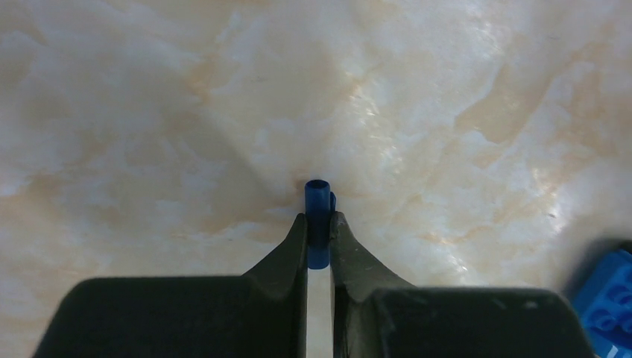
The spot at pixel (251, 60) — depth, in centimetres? From the viewpoint of this photo, the spot at pixel (251, 60) is 12.0 cm away.
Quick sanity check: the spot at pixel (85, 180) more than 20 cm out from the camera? no
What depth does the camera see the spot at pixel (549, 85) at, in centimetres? The image puts the spot at pixel (549, 85) at a depth of 13.1 cm.
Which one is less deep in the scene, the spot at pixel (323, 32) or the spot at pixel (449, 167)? The spot at pixel (323, 32) and the spot at pixel (449, 167) differ in depth, and the closer of them is the spot at pixel (323, 32).
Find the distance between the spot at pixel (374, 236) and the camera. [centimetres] The spot at pixel (374, 236) lies at roughly 15.6 cm from the camera.
